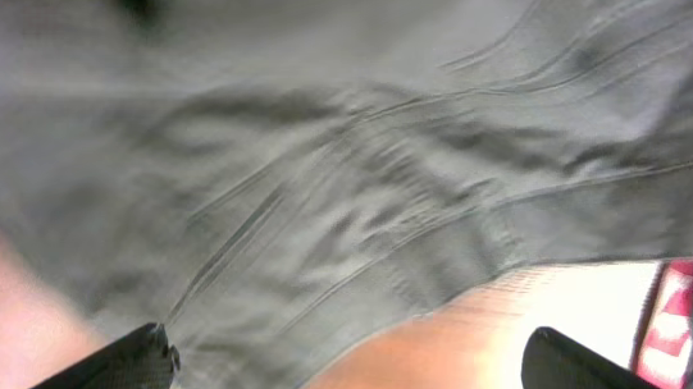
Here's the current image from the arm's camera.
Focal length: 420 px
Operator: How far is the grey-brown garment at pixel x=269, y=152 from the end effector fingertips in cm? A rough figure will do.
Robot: 16
